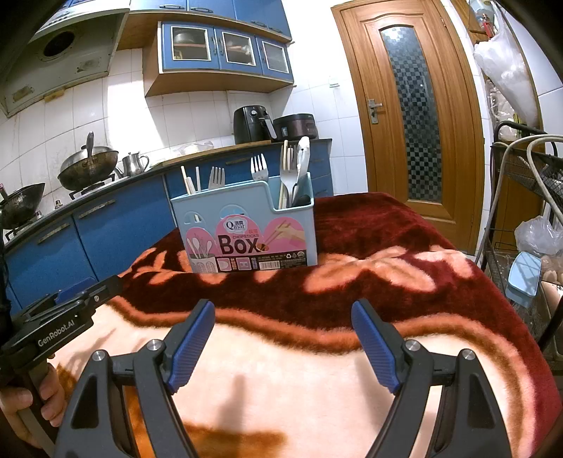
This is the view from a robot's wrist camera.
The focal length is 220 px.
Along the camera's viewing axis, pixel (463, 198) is 101.3cm out.
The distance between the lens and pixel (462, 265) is 18.7cm.
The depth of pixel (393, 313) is 16.2cm.
